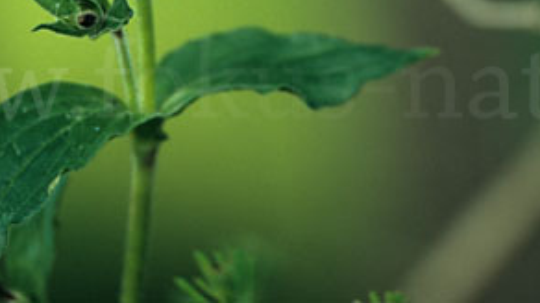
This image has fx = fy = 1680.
[request] Let me know the depth of the spot at (36, 189).
[reply] Its depth is about 41.9 cm.
[request] Please tell me the depth of the green leaf located at (276, 69) as seen from the camera.
[reply] Roughly 48.0 cm.
[request] What's the range from the camera to the spot at (100, 113)?
[reply] It's about 45.7 cm away.
[request] Tell me the distance from the camera to the spot at (341, 85).
[reply] Maybe 46.6 cm.
[request] Can you tell how far the spot at (47, 126) is from the camera?
[reply] Approximately 44.0 cm.
